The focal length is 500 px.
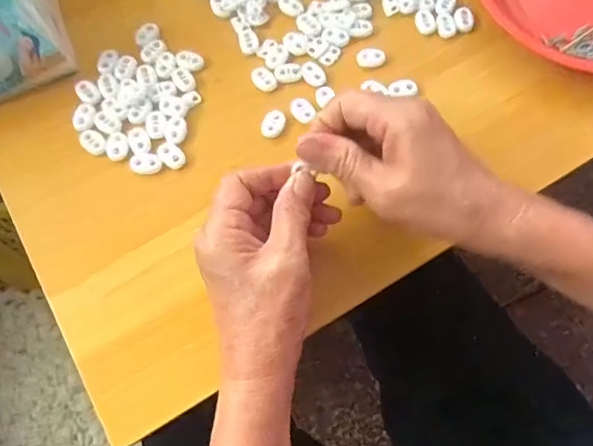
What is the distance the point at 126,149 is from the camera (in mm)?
372

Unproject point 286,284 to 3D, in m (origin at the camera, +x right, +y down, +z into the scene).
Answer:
(-0.005, 0.034, 0.274)

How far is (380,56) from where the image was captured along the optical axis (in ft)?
1.315

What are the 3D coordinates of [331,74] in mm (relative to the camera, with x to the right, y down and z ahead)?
(28, -118, 400)

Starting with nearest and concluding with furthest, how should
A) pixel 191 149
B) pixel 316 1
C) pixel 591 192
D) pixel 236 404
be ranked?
pixel 236 404
pixel 191 149
pixel 316 1
pixel 591 192

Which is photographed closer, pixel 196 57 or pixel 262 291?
pixel 262 291

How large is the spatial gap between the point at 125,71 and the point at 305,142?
0.186 metres

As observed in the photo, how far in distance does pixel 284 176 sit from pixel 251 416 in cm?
13.9

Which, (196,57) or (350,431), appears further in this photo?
(350,431)

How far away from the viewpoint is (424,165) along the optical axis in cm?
27.5

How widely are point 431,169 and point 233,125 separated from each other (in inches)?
6.69

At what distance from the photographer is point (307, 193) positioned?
30.7cm

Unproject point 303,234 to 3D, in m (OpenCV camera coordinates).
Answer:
(0.004, 0.007, 0.289)

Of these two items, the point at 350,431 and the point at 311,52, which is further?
the point at 350,431

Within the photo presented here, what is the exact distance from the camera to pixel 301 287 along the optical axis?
0.278 meters

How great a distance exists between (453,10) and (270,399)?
342mm

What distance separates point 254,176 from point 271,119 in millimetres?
97

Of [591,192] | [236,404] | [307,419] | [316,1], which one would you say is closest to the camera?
[236,404]

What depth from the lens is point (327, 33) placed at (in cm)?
40.8

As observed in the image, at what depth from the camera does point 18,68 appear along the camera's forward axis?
0.370 metres

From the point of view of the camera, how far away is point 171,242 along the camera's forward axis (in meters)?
0.345

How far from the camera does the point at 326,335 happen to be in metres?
0.845

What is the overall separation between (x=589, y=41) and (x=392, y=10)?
159 millimetres
